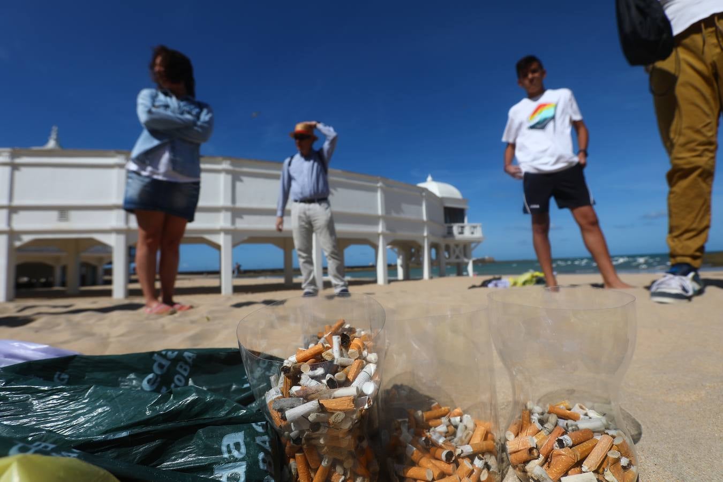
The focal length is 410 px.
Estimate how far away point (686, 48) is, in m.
2.307
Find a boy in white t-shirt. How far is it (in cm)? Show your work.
Position in the image: (552, 166)
Endpoints: (524, 58), (607, 285)
Size in the image = sqrt((607 - 524)^2 + (285 - 58)^2) = 242 px
Actual size: about 170.6 cm
Depth = focal length * actual size / size in the image = 410 * 170.6 / 242 = 289.0 cm
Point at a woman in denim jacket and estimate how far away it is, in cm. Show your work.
Position in the image: (166, 171)
Endpoints: (155, 312), (175, 52)
Size in the image = sqrt((175 - 155)^2 + (312 - 52)^2) = 261 px
Actual size: about 181.1 cm
Depth = focal length * actual size / size in the image = 410 * 181.1 / 261 = 284.5 cm
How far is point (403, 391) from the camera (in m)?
1.203
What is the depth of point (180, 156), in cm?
285.7
